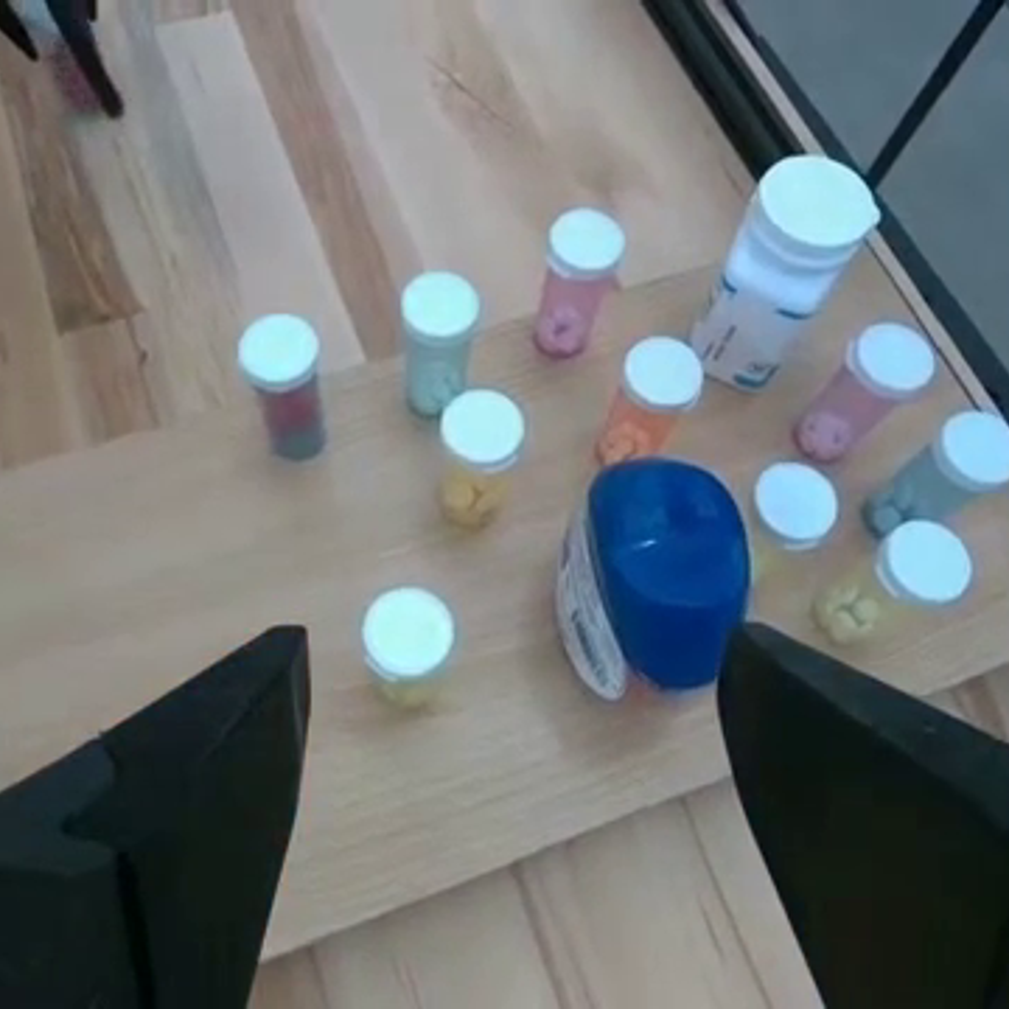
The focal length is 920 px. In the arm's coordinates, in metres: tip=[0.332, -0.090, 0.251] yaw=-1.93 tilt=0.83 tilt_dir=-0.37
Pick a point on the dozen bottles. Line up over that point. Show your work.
Dozen bottles: at (480, 430)
Where the gripper would land: (455, 862)
Error right in the picture ≈ 0.005 m
Error up in the picture ≈ 0.123 m
Picture right, in the arm's axes = (cos(yaw), sin(yaw)) = (cos(-1.93), sin(-1.93)) = (-0.352, -0.936)
Picture up, in the arm's axes = (-sin(yaw), cos(yaw)) = (0.936, -0.352)
Move = error right · picture right + error up · picture up = 0.005 · (-0.352, -0.936) + 0.123 · (0.936, -0.352) = (0.113, -0.048) m
New position = tip + move = (0.332, -0.090) + (0.113, -0.048) = (0.445, -0.138) m
Distance to move = √(0.113² + (-0.048)²) = 0.123 m
Lined up already (within 0.02 m)? 0.123 ≥ 0.02, so no
